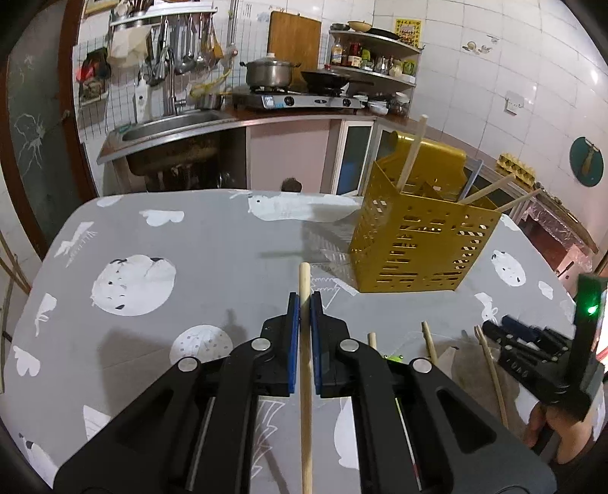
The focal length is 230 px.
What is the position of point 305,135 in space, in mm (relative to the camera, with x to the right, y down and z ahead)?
(8, -566, 1150)

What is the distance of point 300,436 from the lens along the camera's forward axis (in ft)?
0.46

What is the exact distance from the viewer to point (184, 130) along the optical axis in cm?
70.6

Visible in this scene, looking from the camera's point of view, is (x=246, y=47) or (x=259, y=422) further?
(x=246, y=47)

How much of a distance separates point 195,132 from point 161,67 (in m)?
0.40

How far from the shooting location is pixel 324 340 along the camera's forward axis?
0.08m

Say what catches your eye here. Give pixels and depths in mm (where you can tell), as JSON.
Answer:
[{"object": "sink", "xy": [169, 126]}, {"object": "wooden chopstick", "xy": [306, 380], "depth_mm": 104}, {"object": "grey table", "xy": [213, 243], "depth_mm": 288}, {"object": "yellow perforated utensil holder", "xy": [418, 243], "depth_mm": 216}]

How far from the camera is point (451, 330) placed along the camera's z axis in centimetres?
22.3

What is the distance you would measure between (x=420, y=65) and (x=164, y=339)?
2.20m

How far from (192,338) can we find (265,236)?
16.4 centimetres

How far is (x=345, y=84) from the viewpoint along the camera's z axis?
3.981 feet

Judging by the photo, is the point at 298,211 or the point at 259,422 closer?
the point at 259,422

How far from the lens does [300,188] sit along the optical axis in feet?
4.52

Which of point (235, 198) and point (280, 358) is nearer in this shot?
point (280, 358)

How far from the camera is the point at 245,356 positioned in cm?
6.7

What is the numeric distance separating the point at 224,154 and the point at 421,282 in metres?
1.13

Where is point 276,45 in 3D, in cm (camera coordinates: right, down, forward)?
(-18.3, -129.1, 113.2)

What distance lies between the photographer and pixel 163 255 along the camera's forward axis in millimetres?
261
